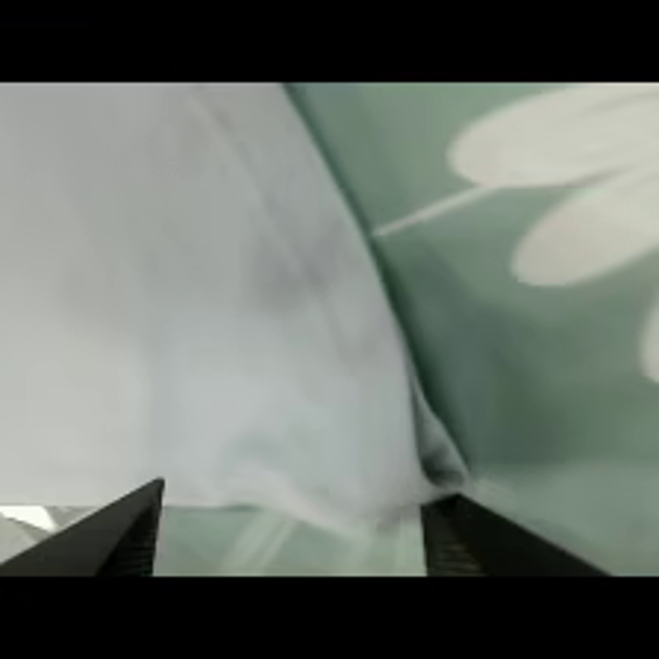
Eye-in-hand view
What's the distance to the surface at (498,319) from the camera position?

Somewhere near 17.2 cm.

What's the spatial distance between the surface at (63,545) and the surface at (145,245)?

Somewhere around 9.1 cm.

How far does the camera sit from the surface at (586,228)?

14.7 cm.

